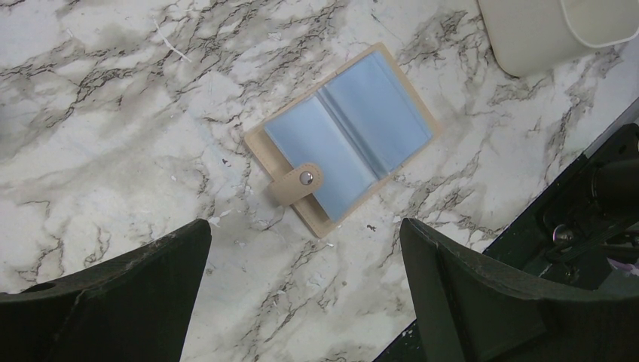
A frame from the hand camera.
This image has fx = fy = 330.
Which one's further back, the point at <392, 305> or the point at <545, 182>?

The point at <545, 182>

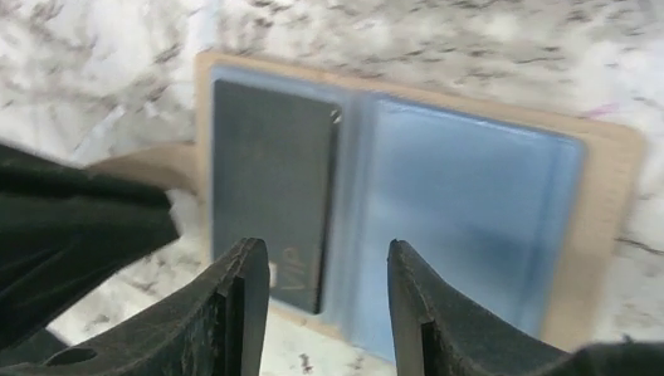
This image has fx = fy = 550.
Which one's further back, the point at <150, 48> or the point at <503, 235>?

The point at <150, 48>

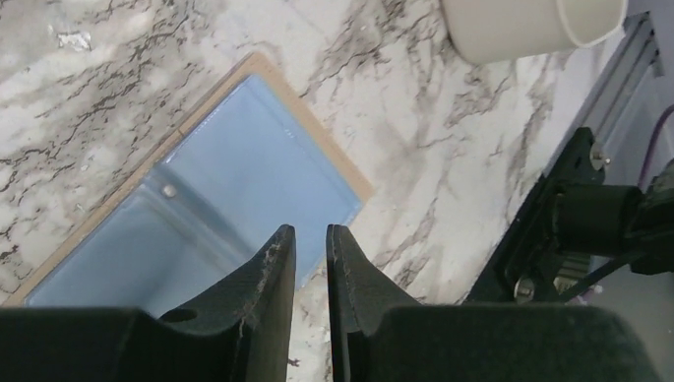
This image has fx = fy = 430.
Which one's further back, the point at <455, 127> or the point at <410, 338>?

The point at <455, 127>

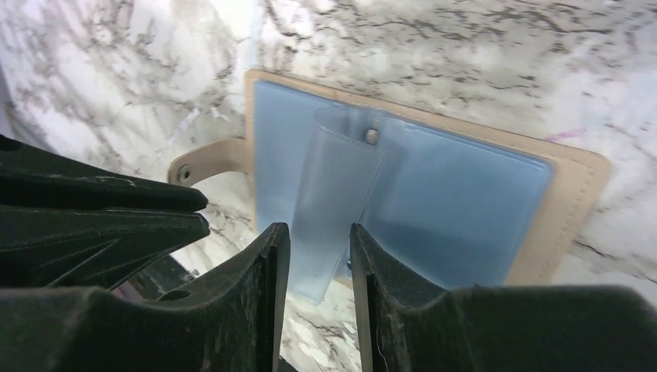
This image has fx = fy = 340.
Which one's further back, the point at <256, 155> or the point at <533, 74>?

The point at <256, 155>

